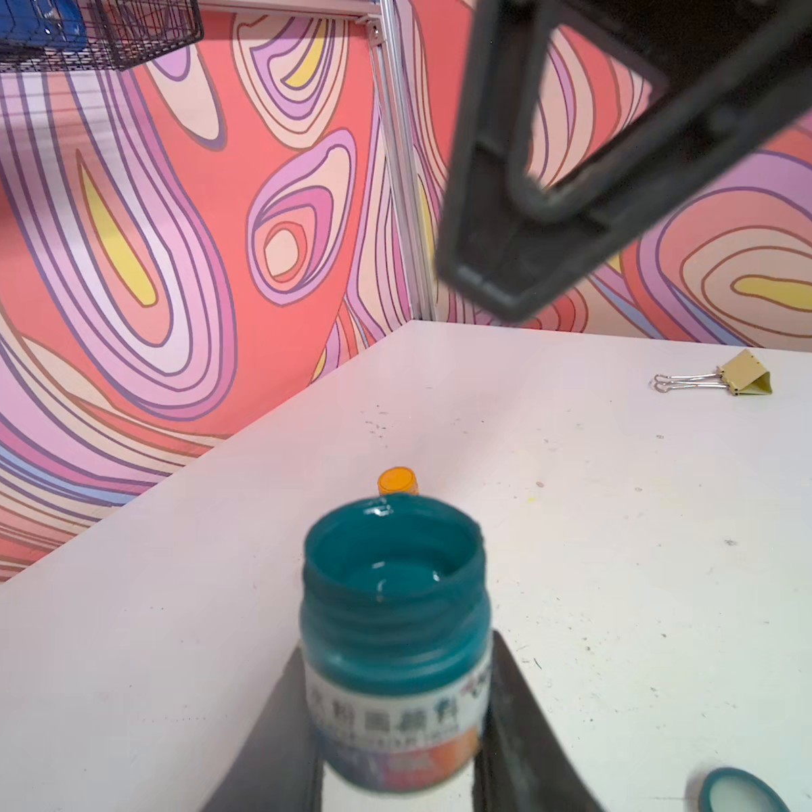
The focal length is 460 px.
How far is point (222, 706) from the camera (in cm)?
28.3
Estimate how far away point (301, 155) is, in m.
0.64
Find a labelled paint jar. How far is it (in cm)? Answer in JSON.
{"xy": [373, 731], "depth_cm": 6.7}
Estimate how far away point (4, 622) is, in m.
0.38
